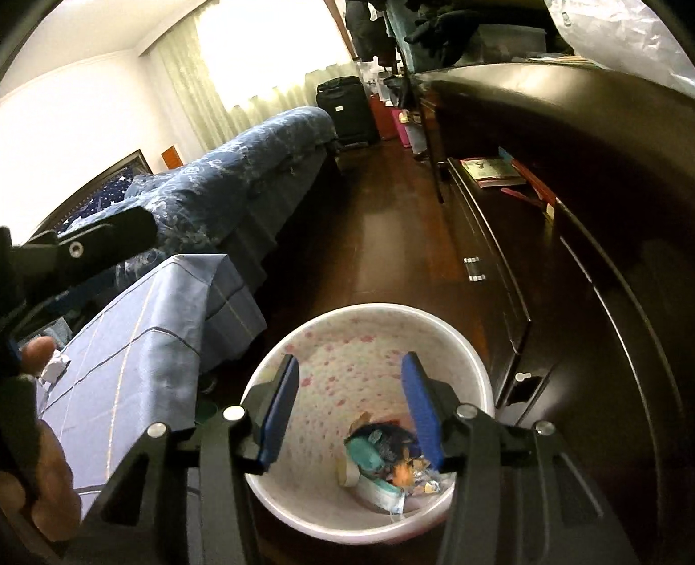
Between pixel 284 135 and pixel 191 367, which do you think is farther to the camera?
pixel 284 135

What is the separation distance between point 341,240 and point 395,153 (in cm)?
124.3

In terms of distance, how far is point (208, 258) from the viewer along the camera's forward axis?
431mm

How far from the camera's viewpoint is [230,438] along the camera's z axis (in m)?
0.06

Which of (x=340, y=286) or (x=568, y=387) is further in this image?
(x=340, y=286)

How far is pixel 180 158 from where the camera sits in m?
2.76

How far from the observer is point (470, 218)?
0.53m

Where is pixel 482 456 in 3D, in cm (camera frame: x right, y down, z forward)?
(3.4, 4.4, 5.3)

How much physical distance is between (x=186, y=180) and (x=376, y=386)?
0.68 m

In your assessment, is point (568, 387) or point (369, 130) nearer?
point (568, 387)

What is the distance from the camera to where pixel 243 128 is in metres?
2.69

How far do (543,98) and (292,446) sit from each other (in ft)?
1.31

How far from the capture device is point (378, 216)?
132.9cm

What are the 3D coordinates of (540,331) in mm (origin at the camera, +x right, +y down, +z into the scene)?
(199, 49, 228)

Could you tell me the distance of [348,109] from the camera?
7.175 ft

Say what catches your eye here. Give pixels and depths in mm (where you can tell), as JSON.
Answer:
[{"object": "orange toy", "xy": [402, 473], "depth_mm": 304}, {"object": "crumpled white paper", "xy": [54, 369]}, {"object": "blue-clothed table", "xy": [141, 347], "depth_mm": 215}]

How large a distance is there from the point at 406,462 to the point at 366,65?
3.04 m

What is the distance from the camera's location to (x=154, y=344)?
0.22 metres
